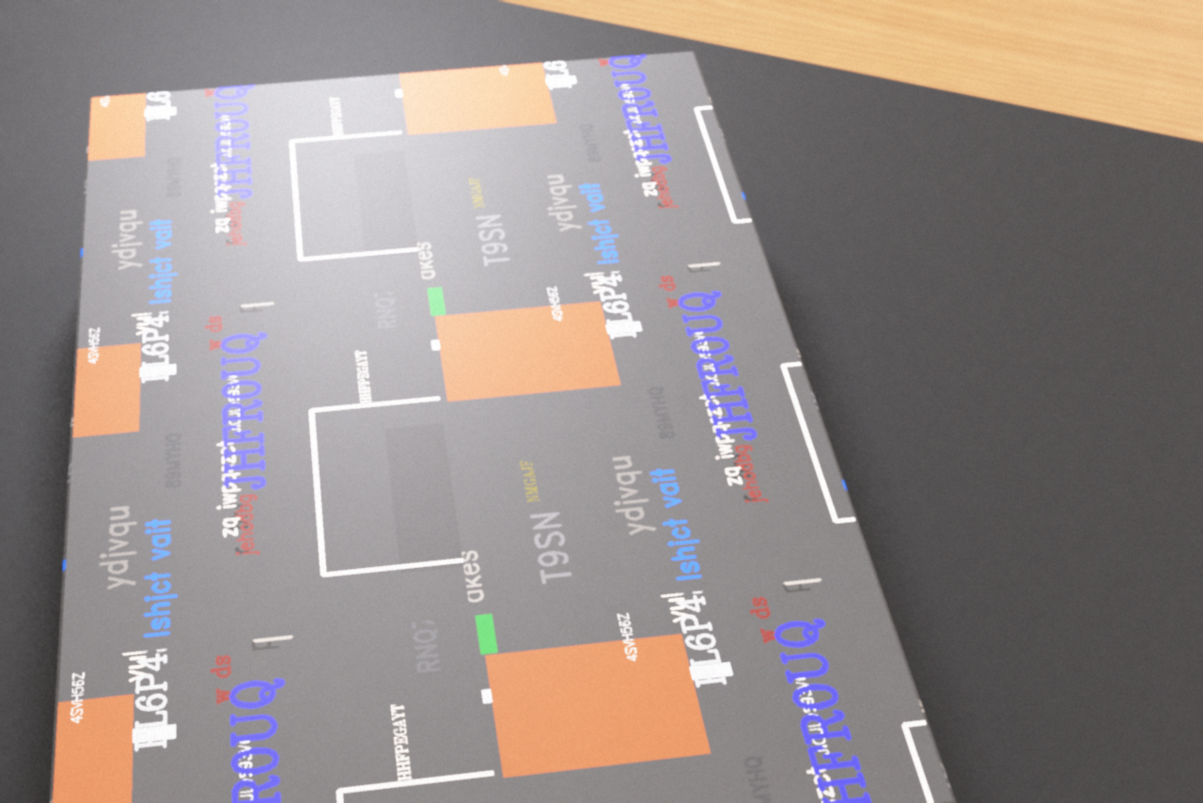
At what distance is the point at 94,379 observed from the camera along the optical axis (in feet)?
1.756

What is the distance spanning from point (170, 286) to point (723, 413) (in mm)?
155

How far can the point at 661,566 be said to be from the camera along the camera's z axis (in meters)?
0.486

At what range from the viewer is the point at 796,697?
456 mm

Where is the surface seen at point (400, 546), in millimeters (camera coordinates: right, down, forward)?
(-47, 34, 490)

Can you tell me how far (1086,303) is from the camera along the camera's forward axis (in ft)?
2.128

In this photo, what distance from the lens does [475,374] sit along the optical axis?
0.537m

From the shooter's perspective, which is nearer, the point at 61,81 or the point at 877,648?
the point at 877,648

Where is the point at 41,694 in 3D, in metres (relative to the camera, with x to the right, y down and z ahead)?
(-0.141, 0.074, 0.527)

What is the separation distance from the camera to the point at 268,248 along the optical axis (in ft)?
1.894

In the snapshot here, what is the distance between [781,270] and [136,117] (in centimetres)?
20.3

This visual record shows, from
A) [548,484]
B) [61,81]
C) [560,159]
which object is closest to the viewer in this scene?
[548,484]

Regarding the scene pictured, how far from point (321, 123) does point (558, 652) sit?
222 mm

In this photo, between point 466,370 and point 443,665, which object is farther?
point 466,370

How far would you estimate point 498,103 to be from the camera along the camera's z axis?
632mm

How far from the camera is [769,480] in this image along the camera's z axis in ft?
1.667

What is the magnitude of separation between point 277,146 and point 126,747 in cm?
22.6

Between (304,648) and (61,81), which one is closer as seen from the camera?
(304,648)

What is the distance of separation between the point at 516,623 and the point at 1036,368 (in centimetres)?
22.1

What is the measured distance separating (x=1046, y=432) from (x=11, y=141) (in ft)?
1.179

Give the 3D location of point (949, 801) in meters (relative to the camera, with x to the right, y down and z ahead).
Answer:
(0.072, 0.083, 0.435)

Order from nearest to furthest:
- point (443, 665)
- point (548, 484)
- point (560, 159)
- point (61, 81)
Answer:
point (443, 665) → point (548, 484) → point (560, 159) → point (61, 81)

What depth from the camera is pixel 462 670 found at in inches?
18.17
